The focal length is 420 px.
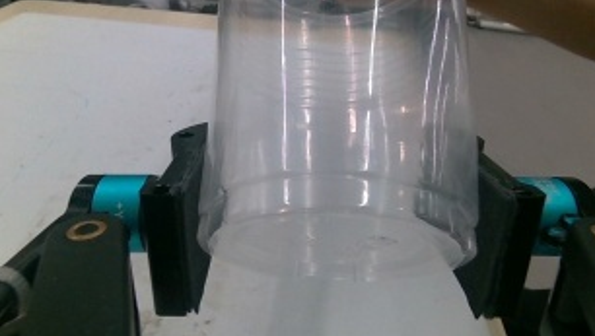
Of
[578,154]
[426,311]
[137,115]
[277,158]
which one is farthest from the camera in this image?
[578,154]

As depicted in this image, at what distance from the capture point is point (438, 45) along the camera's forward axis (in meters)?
0.08

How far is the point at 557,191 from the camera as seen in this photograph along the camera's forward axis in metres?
0.09

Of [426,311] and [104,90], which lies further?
[104,90]

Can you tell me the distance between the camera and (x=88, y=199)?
0.09 metres

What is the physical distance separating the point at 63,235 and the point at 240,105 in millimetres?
39

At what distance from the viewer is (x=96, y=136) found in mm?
333

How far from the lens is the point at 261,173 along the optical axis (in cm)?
7.9

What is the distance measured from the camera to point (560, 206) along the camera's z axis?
8.5 cm

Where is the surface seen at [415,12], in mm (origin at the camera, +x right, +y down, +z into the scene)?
(23, -31, 83)

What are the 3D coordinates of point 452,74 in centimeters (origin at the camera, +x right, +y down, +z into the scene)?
(3.1, -1.9, 8.4)

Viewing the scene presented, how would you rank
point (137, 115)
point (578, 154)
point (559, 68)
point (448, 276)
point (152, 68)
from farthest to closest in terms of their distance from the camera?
point (559, 68)
point (578, 154)
point (152, 68)
point (137, 115)
point (448, 276)

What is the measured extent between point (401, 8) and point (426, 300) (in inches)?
7.70

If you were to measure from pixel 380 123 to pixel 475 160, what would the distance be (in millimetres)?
23

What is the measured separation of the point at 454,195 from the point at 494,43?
2.79m

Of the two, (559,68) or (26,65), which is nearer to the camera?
(26,65)

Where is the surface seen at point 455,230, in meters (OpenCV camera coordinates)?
(0.030, 0.012, 0.081)

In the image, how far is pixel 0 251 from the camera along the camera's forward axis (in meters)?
0.24

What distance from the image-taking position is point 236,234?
0.08m

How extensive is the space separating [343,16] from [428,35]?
0.02 meters

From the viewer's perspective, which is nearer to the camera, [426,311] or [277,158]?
[277,158]

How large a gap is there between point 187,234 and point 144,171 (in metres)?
0.24

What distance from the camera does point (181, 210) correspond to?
82 millimetres
